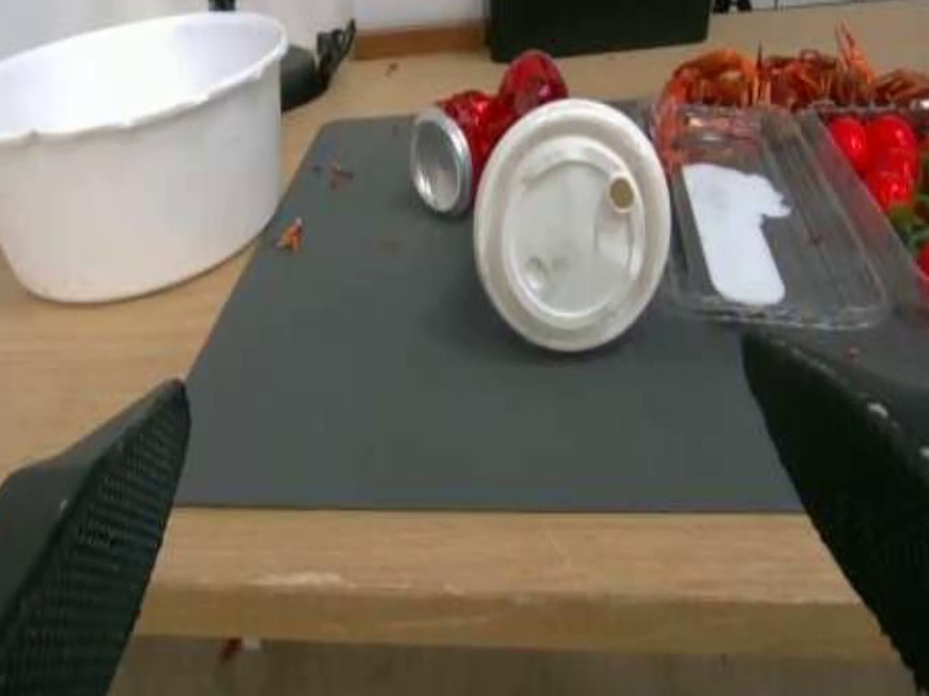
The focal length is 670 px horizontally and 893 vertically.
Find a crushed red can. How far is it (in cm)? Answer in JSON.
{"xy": [459, 132], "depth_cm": 42.6}
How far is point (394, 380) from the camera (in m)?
0.332
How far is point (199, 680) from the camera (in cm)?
115.5
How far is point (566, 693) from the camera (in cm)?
105.7
